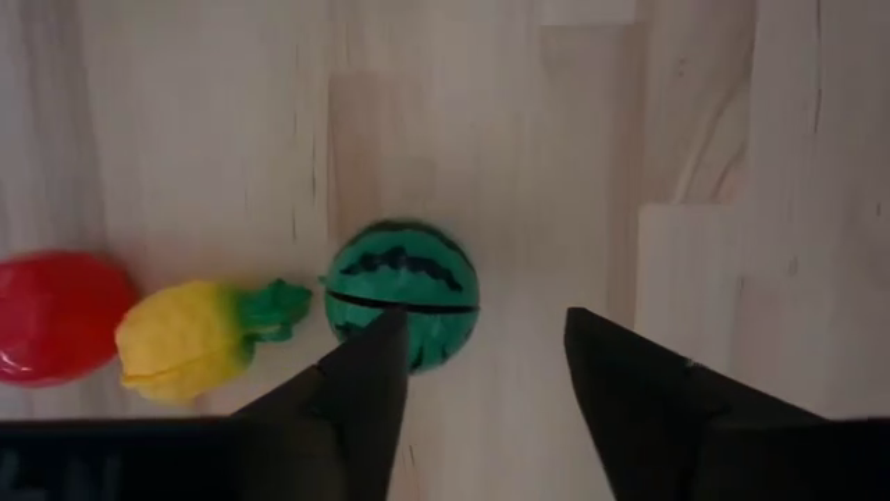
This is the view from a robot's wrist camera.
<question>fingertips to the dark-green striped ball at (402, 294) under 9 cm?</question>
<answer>yes</answer>
